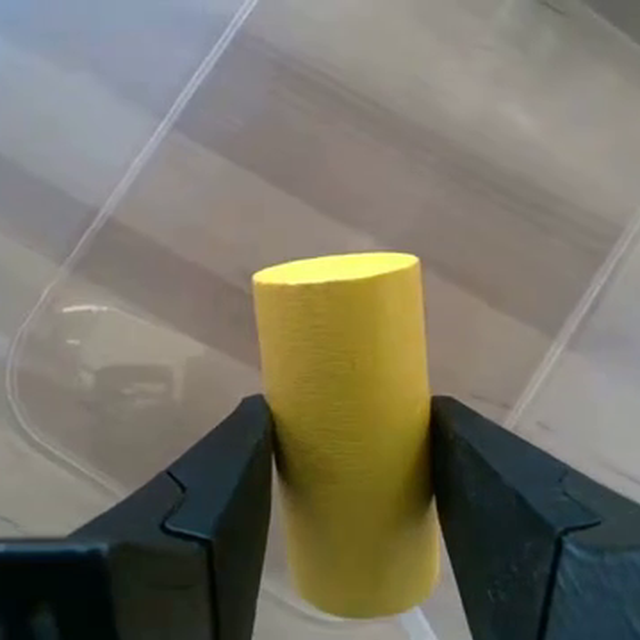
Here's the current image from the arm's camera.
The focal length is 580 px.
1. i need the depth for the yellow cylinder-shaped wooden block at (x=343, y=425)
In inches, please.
3.8 inches
